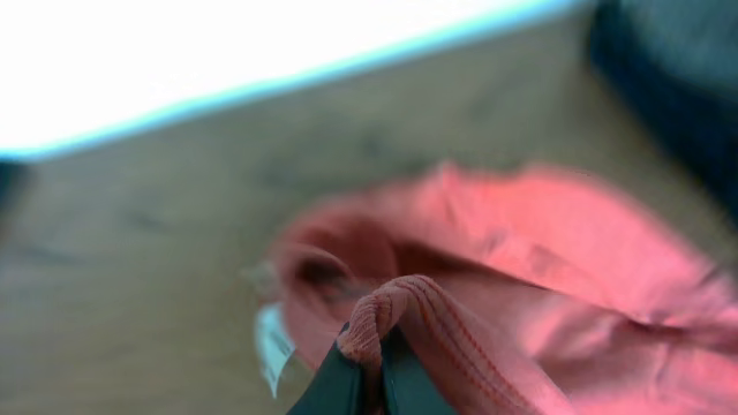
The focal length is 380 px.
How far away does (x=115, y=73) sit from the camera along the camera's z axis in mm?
308

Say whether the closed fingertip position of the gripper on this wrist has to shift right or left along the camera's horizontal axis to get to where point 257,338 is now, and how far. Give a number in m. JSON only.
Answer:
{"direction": "left", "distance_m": 0.080}

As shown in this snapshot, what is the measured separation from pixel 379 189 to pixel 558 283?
5.98 inches

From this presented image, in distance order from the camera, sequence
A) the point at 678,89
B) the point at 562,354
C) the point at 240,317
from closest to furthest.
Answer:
the point at 562,354 → the point at 240,317 → the point at 678,89

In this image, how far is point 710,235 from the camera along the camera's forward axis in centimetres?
29.3

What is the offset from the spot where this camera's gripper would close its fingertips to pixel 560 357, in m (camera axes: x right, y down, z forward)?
(0.121, 0.062, 0.141)

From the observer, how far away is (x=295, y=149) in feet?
1.11

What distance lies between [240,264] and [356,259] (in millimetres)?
92

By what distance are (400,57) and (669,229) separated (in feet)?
0.95

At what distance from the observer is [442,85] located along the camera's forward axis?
373mm

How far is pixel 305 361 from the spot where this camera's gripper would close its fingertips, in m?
0.17

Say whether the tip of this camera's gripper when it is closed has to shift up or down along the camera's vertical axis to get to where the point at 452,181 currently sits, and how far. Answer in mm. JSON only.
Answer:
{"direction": "up", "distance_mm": 55}

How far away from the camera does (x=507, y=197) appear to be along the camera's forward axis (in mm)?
287

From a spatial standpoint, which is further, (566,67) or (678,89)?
(566,67)

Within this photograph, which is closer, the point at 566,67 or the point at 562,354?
the point at 562,354

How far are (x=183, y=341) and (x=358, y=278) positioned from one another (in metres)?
0.13

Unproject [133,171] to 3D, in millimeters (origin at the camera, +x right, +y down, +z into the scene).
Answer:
(-213, -33, 332)

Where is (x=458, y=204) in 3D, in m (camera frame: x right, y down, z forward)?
(0.066, -0.003, 0.286)

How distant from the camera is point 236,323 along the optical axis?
268mm

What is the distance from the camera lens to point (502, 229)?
0.28 m

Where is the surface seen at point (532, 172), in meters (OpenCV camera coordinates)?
(0.138, -0.031, 0.323)

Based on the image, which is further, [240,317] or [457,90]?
[457,90]

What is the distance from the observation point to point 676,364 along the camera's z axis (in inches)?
9.13

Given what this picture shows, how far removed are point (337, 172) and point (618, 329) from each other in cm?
23.6

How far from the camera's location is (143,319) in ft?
0.89

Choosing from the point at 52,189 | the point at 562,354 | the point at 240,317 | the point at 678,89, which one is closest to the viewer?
the point at 562,354

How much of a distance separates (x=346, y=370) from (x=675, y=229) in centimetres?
33.6
